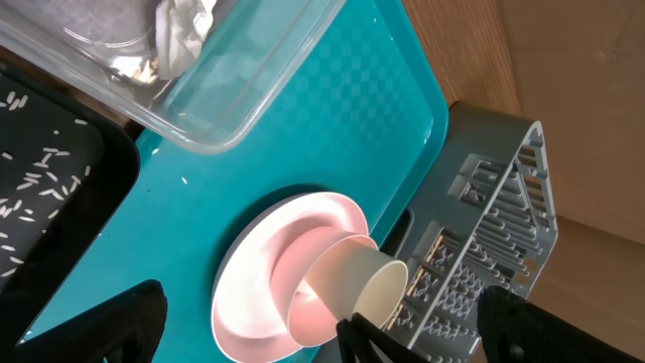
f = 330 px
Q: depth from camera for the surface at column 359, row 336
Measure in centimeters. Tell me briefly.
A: I'd estimate 25.2 cm.
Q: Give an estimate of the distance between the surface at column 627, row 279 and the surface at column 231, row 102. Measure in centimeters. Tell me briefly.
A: ~137.3 cm
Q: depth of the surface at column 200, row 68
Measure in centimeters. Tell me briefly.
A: It's about 20.5 cm away.
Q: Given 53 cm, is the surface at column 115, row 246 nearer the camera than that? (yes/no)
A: Yes
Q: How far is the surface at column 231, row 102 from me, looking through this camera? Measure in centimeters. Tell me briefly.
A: The surface at column 231, row 102 sits about 14.8 cm away.
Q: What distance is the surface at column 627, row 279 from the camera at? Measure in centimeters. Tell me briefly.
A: 102.2 cm from the camera.
